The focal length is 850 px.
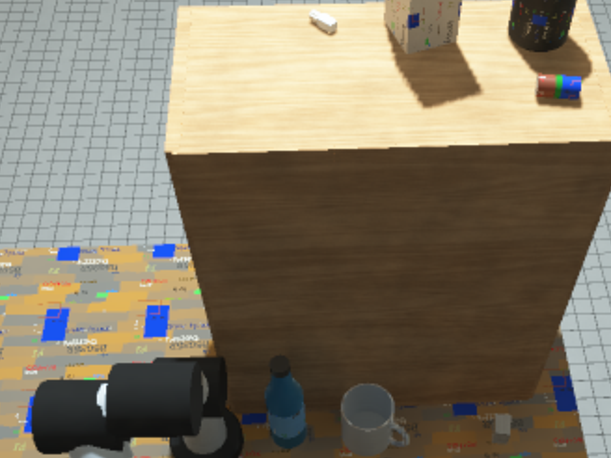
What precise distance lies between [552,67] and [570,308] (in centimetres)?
162.5

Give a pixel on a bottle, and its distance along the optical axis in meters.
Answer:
[285, 404], 1.290 meters

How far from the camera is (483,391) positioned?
141.0 centimetres

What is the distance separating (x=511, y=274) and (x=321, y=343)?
31.0cm

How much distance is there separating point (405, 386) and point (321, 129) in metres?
0.572

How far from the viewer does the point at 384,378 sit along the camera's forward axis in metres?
1.366

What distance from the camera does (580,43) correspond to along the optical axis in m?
1.061

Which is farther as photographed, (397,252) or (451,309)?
(451,309)

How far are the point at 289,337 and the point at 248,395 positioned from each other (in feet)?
0.625

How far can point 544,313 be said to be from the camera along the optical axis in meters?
1.226

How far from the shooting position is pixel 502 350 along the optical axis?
130.6 centimetres

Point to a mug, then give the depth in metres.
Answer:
[369,412], 1.434 metres

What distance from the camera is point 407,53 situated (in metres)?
1.054

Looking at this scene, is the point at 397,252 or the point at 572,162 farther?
the point at 397,252

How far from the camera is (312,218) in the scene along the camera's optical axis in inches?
41.39

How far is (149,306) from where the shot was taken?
1601 millimetres

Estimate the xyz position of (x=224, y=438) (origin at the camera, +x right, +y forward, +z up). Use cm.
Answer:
(-13.3, 137.5, -34.3)

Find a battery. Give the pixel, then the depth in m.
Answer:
(557,86), 0.980 m

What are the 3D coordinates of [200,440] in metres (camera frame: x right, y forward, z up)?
(-0.166, 1.326, -0.333)
